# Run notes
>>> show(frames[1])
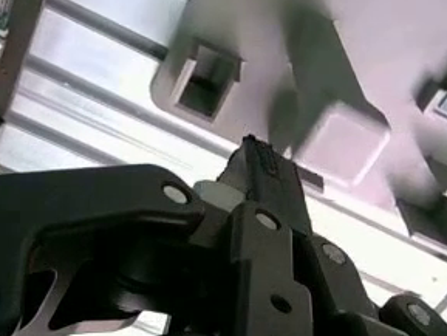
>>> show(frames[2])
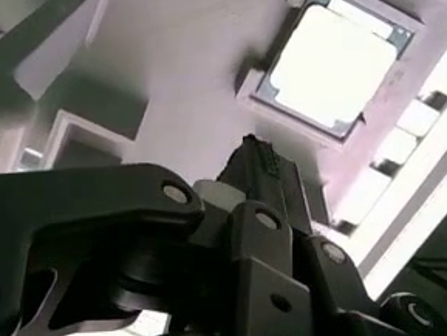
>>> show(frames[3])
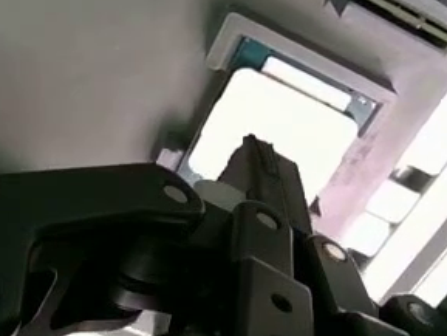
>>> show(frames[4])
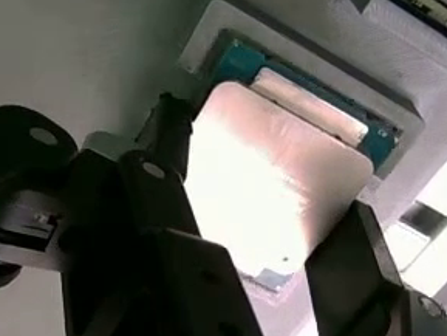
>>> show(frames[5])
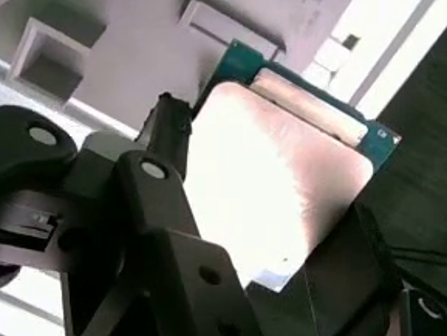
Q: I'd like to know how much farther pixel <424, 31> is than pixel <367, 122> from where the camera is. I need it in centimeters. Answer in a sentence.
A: Measured from the camera, pixel <424, 31> sits behind pixel <367, 122> by 19.7 cm.
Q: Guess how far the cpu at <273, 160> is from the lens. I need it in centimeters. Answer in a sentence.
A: Measured from the camera, the cpu at <273, 160> is 14.6 cm away.
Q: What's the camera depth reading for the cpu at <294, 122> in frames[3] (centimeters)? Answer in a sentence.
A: By my estimate, the cpu at <294, 122> in frames[3] is 18.8 cm from the camera.
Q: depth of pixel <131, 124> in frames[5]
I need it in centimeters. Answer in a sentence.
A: The distance from the camera to pixel <131, 124> in frames[5] is 37.1 cm.
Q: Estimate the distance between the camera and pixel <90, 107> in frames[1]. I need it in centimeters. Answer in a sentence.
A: The range from the camera to pixel <90, 107> in frames[1] is 38.0 cm.
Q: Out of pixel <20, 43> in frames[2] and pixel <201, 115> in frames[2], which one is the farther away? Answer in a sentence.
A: Of pixel <20, 43> in frames[2] and pixel <201, 115> in frames[2], the more remote from the camera is pixel <201, 115> in frames[2].
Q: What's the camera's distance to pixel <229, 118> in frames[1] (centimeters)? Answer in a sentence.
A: Along the camera's viewing axis, pixel <229, 118> in frames[1] is 37.4 cm out.
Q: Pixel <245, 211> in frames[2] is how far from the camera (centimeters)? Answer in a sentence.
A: Pixel <245, 211> in frames[2] lies at roughly 12.2 cm from the camera.
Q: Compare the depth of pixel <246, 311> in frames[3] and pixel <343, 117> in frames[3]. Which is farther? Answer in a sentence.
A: Comparing how far pixel <246, 311> in frames[3] and pixel <343, 117> in frames[3] are from the camera, the farther is pixel <343, 117> in frames[3].
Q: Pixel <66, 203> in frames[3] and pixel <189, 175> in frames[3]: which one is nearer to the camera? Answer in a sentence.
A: In the comparison between pixel <66, 203> in frames[3] and pixel <189, 175> in frames[3], the closer to the camera is pixel <66, 203> in frames[3].
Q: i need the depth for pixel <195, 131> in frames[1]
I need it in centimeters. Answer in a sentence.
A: The camera sees pixel <195, 131> in frames[1] at a depth of 38.6 cm.
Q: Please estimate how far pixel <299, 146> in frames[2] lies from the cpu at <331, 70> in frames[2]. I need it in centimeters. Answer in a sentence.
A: As the crow flies, pixel <299, 146> in frames[2] to the cpu at <331, 70> in frames[2] is 4.7 cm.
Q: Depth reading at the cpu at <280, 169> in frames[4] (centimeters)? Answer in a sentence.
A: By my estimate, the cpu at <280, 169> in frames[4] is 14.6 cm from the camera.
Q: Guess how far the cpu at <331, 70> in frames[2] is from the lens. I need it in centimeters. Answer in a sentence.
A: The camera sees the cpu at <331, 70> in frames[2] at a depth of 26.2 cm.
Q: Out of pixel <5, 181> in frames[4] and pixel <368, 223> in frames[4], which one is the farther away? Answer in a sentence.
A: Of the pair pixel <5, 181> in frames[4] and pixel <368, 223> in frames[4], the one farther out is pixel <368, 223> in frames[4].
